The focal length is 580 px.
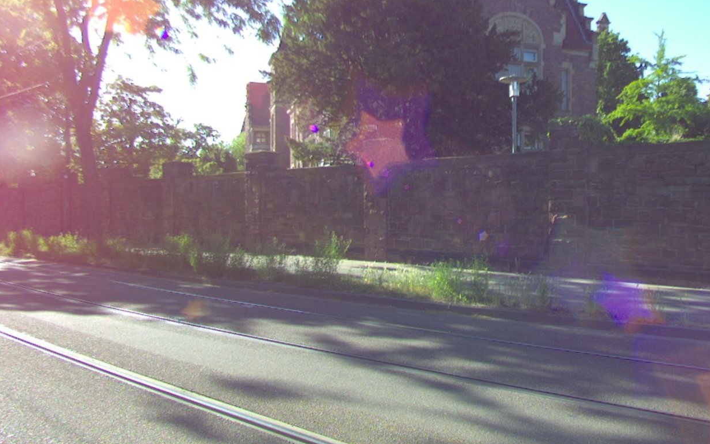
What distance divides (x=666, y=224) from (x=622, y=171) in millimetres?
1126

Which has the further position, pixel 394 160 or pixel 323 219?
pixel 323 219

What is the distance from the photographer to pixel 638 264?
9244 millimetres

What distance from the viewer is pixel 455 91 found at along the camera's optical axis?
1653 cm

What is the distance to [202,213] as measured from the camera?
18868mm

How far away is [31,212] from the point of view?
29753 millimetres

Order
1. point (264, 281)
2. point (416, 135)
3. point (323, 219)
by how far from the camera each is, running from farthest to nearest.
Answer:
point (416, 135)
point (323, 219)
point (264, 281)

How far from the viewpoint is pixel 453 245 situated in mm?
11974

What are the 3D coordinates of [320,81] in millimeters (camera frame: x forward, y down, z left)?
(18779, -4425, 1074)

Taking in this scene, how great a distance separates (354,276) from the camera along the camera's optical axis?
10330 mm

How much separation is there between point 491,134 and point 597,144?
10170 mm

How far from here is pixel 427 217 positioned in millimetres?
12479

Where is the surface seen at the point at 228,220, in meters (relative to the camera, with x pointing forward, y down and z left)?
(17.91, -0.07, 3.72)

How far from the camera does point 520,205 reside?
35.5ft

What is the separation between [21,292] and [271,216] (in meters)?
6.36

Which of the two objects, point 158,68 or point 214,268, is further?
point 158,68

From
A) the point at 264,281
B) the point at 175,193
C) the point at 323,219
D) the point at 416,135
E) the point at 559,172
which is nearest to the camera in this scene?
the point at 559,172

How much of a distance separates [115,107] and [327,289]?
132 feet

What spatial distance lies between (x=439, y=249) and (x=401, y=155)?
255cm

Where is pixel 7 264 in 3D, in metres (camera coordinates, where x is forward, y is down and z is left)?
(17.69, 1.14, 9.69)

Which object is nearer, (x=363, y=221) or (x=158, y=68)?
(x=363, y=221)

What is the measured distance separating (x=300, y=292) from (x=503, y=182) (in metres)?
4.36

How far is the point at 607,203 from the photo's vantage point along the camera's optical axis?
9.59 m
